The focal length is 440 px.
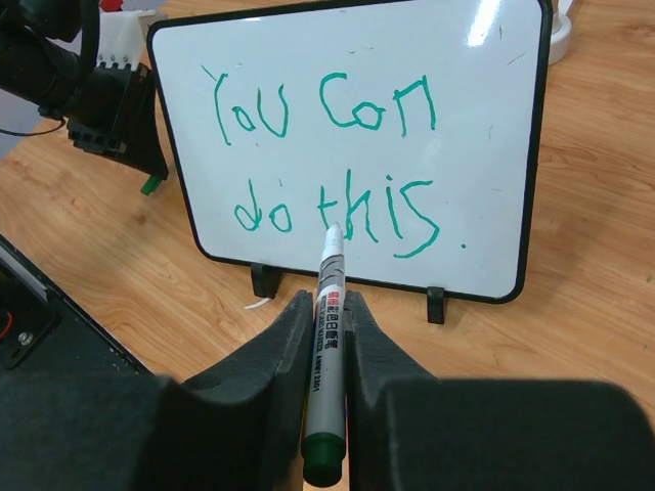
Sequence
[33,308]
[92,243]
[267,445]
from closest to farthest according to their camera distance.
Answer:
[267,445]
[33,308]
[92,243]

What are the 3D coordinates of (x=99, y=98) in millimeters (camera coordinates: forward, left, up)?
(423, 215, 139)

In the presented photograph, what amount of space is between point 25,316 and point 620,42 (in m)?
0.701

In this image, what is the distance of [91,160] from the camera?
2.045 feet

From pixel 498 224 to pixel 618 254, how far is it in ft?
0.406

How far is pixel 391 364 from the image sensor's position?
0.083 meters

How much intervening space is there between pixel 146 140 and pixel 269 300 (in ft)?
0.740

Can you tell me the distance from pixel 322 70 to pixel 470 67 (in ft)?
0.323

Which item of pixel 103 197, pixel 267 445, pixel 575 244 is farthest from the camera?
pixel 103 197

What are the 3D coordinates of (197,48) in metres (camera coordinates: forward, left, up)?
(0.338, 0.099, 0.150)

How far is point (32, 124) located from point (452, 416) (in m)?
0.885

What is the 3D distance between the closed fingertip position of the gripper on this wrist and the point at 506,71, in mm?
188

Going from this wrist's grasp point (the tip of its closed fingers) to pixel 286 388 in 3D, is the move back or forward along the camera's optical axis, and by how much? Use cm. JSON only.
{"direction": "back", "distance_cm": 7.0}

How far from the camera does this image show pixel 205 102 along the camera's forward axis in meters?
0.355

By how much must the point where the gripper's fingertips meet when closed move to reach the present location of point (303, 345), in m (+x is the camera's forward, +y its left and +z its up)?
(-0.045, 0.007, -0.005)

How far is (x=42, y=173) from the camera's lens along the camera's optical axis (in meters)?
0.647

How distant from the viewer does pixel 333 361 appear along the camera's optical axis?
107 mm

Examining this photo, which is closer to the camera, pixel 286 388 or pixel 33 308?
pixel 286 388

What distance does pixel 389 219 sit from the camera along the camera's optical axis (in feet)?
1.083

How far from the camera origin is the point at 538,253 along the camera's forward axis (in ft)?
1.173

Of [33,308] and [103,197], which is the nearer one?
[33,308]

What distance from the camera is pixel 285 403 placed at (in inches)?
3.06

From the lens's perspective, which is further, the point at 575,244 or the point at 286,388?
the point at 575,244

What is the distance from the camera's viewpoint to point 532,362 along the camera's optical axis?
0.319 m

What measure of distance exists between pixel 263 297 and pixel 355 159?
0.532 feet

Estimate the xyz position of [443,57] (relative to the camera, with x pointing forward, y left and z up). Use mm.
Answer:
(263, -71, 114)

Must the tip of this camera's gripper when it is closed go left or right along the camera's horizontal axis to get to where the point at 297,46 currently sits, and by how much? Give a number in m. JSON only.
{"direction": "left", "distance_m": 0.022}
